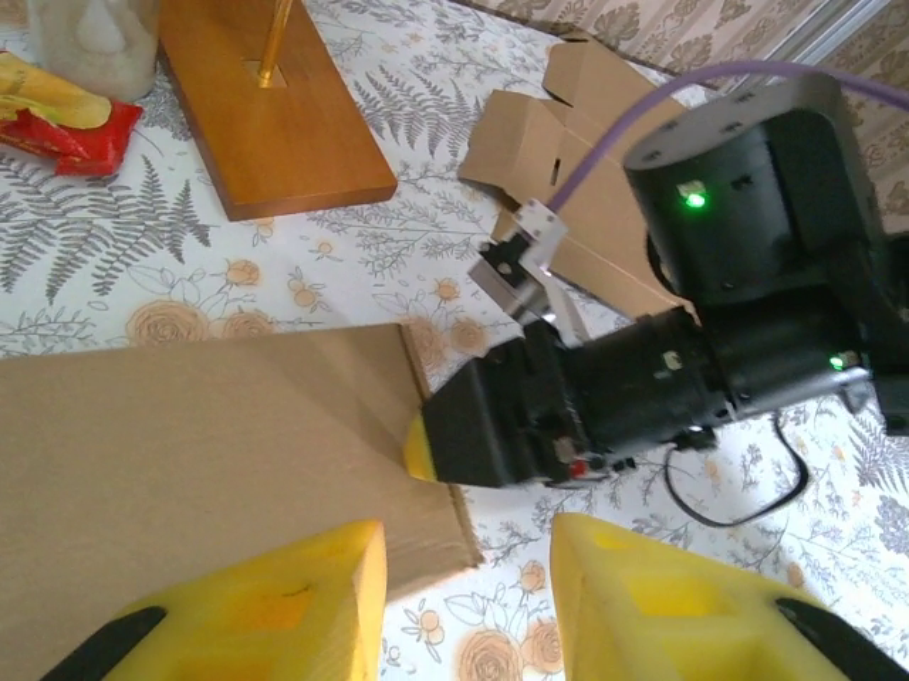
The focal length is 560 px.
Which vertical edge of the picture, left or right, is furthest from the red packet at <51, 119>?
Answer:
right
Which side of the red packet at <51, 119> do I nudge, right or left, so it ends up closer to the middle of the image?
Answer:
left
